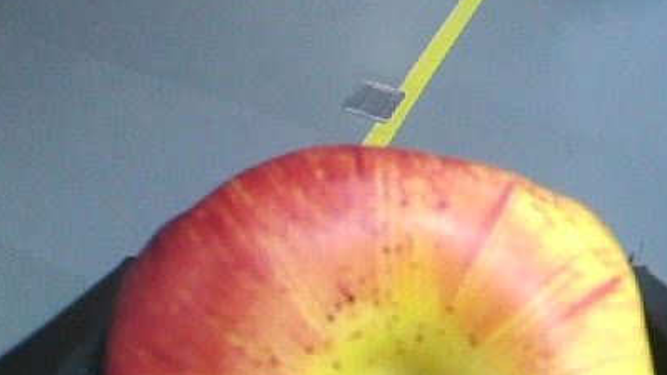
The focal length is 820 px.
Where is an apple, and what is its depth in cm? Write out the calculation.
Pixel: (382, 345)
Endpoints: (109, 343), (647, 343)
Apparent size = 647 - 109 = 538 px
Actual size ≈ 6.1 cm
Distance = focal length * actual size / apparent size = 820 * 6.1 / 538 = 9.3 cm
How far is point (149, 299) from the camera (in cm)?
9.4
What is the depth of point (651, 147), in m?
1.80
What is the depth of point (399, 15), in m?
2.15
